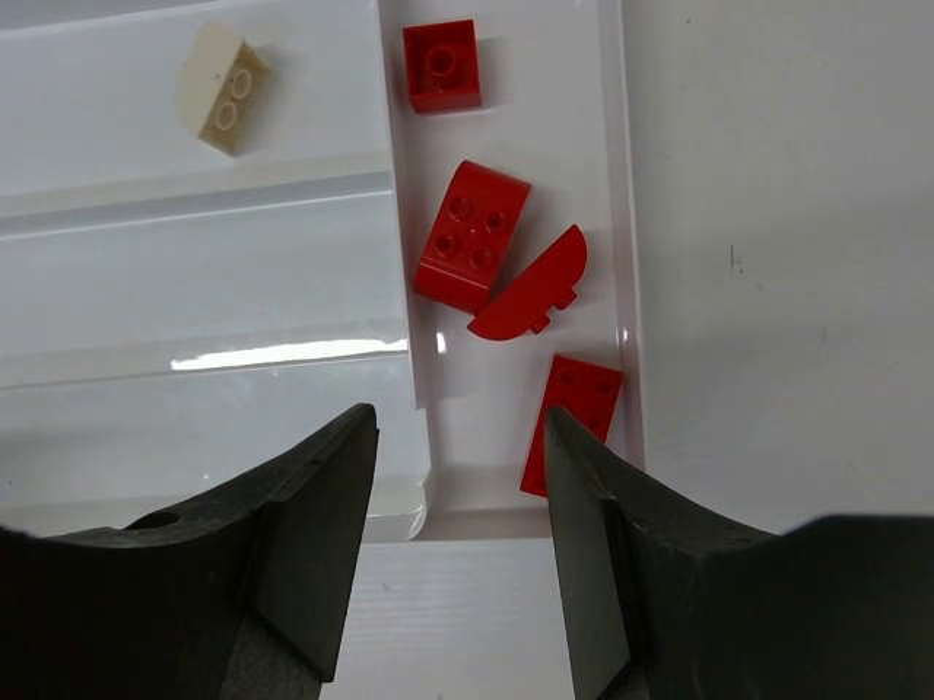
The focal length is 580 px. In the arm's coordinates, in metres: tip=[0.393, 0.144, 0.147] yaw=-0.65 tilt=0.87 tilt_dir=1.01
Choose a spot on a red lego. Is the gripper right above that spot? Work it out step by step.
Red lego: pixel (485, 200)
Spot straight below the gripper: (495, 385)
Gap right in the image ≈ -0.002 m
Gap up in the image ≈ 0.079 m
Image right, in the arm's axes = (cos(yaw), sin(yaw)) = (cos(-0.65), sin(-0.65)) = (0.796, -0.605)
Image up, in the arm's axes = (-sin(yaw), cos(yaw)) = (0.605, 0.796)
Move = gap right * image right + gap up * image up = -0.002 * (0.796, -0.605) + 0.079 * (0.605, 0.796) = (0.046, 0.064) m
Goal = tip + move = (0.393, 0.144) + (0.046, 0.064) = (0.439, 0.208) m
Length of the move = sqrt(0.046^2 + 0.064^2) = 0.079 m
Lined up (within 0.02 m)? 0.079 >= 0.02, so no
